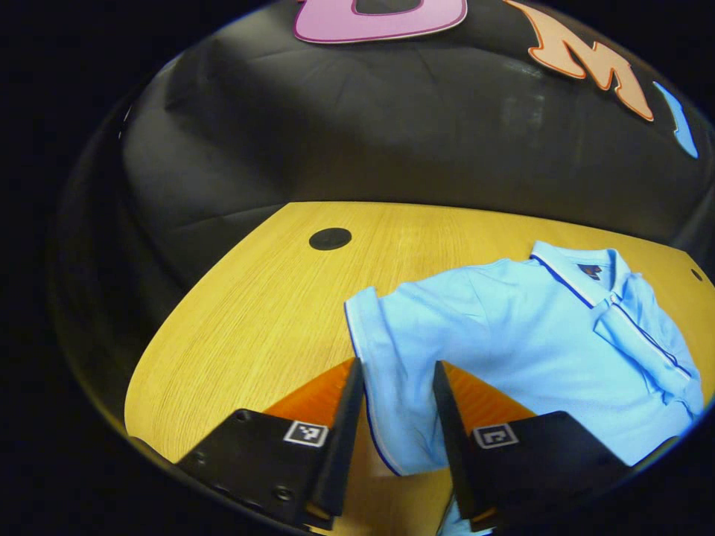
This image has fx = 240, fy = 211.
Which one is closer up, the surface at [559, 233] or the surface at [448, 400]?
surface at [448, 400]
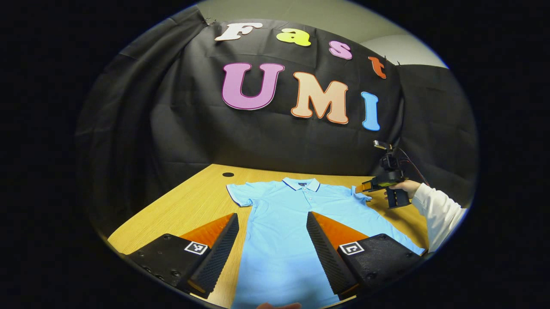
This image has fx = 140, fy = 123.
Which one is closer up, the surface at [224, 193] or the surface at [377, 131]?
surface at [224, 193]
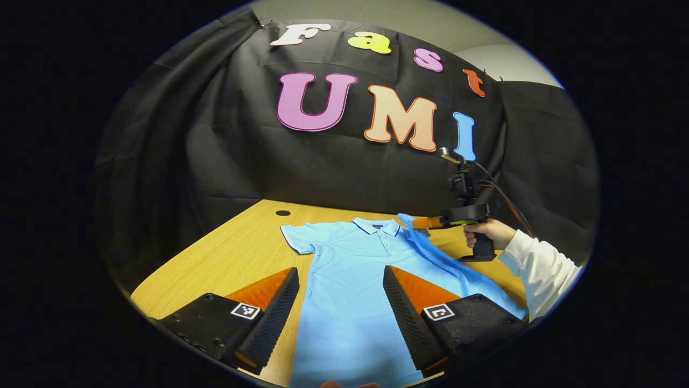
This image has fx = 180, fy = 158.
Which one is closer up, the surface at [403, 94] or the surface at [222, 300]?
surface at [222, 300]
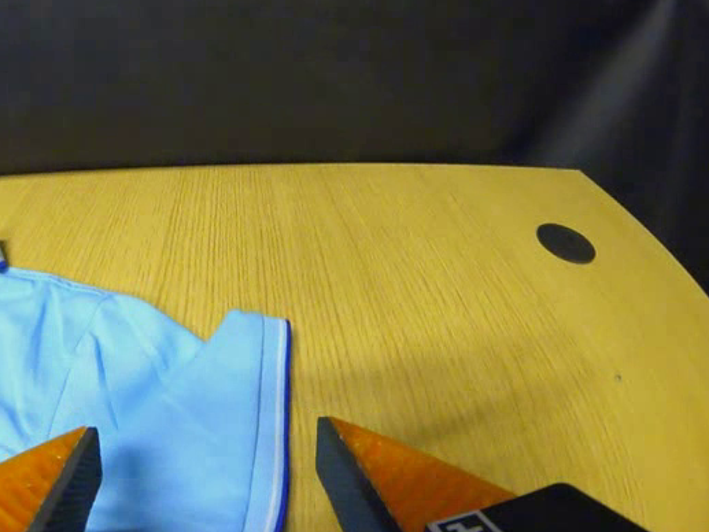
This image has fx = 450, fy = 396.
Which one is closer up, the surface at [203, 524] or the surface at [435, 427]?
surface at [203, 524]
